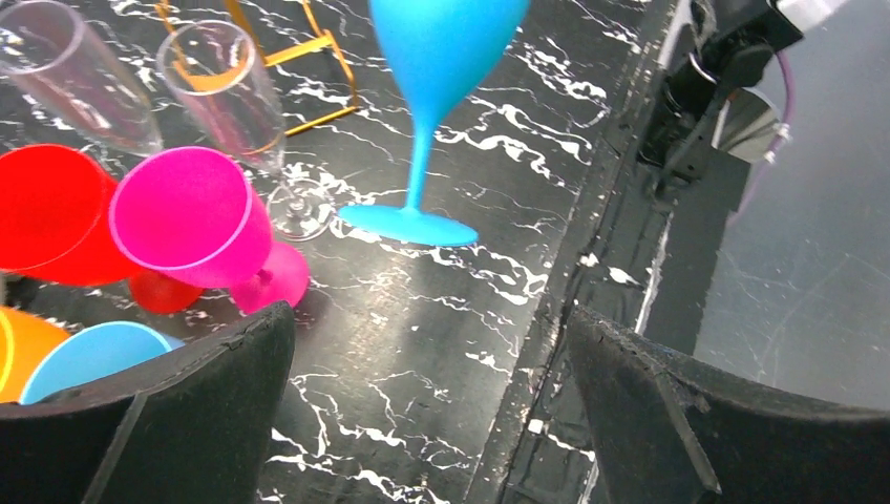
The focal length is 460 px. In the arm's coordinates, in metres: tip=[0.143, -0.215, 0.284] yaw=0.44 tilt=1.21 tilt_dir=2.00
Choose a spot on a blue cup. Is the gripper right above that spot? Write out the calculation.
Blue cup: pixel (115, 345)
Where the gripper would land: (421, 375)
Gap right in the picture: about -0.183 m
Gap up in the picture: about 0.004 m
Picture right, in the arm's axes = (cos(yaw), sin(yaw)) = (cos(0.44), sin(0.44)) = (0.905, 0.426)
Picture up, in the arm's axes = (-sin(yaw), cos(yaw)) = (-0.426, 0.905)
Move = gap right * picture right + gap up * picture up = -0.183 * (0.905, 0.426) + 0.004 * (-0.426, 0.905) = (-0.167, -0.074) m
Goal = tip + move = (0.143, -0.215) + (-0.167, -0.074) = (-0.024, -0.289) m
Distance to move = sqrt((-0.167)^2 + (-0.074)^2) = 0.183 m
Lined up (within 0.02 m)? 0.183 >= 0.02, so no
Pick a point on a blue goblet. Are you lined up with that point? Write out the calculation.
Blue goblet: pixel (443, 37)
Where the gripper would land: (421, 375)
Gap right in the picture: about 0.005 m
Gap up in the picture: about 0.119 m
Picture right, in the arm's axes = (cos(yaw), sin(yaw)) = (cos(0.44), sin(0.44)) = (0.905, 0.426)
Picture up, in the arm's axes = (-sin(yaw), cos(yaw)) = (-0.426, 0.905)
Move = gap right * picture right + gap up * picture up = 0.005 * (0.905, 0.426) + 0.119 * (-0.426, 0.905) = (-0.046, 0.110) m
Goal = tip + move = (0.143, -0.215) + (-0.046, 0.110) = (0.097, -0.105) m
Distance to move = sqrt((-0.046)^2 + 0.110^2) = 0.119 m
Lined up (within 0.02 m)? 0.119 >= 0.02, so no
